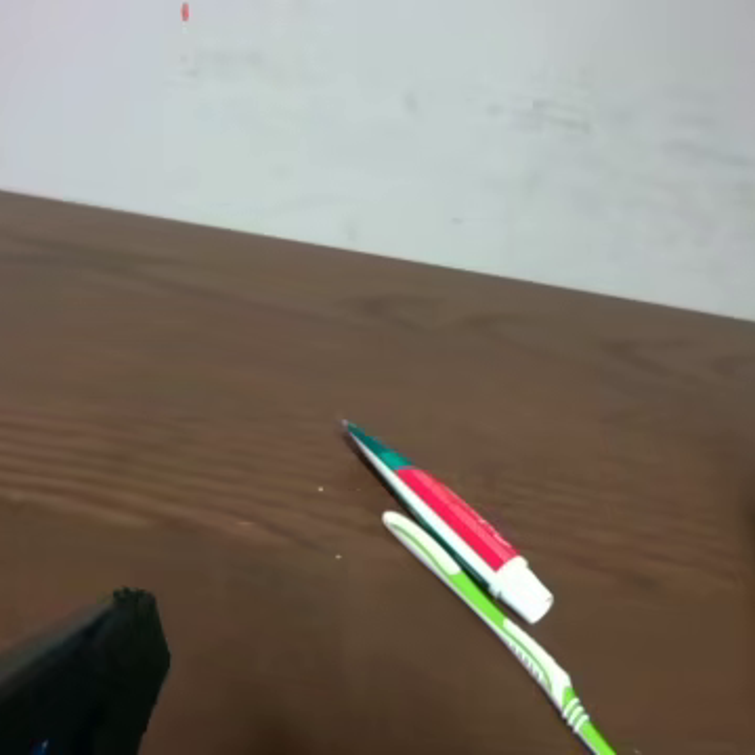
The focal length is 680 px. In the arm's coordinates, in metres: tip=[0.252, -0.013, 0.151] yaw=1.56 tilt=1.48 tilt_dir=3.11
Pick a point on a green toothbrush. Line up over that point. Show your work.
Green toothbrush: at (552, 678)
Spot straight below the gripper: below the picture
Gap right in the picture ≈ 0.068 m
Gap up in the picture ≈ 0.107 m
Picture right, in the arm's axes = (cos(yaw), sin(yaw)) = (cos(1.56), sin(1.56)) = (0.011, 1.000)
Picture up, in the arm's axes = (-sin(yaw), cos(yaw)) = (-1.000, 0.011)
Move = gap right × picture right + gap up × picture up = 0.068 × (0.011, 1.000) + 0.107 × (-1.000, 0.011) = (-0.106, 0.069) m
New position = tip + move = (0.252, -0.013) + (-0.106, 0.069) = (0.146, 0.056) m
Distance to move = √((-0.106)² + 0.069²) = 0.126 m
Lined up already (within 0.02 m)? 0.126 ≥ 0.02, so no
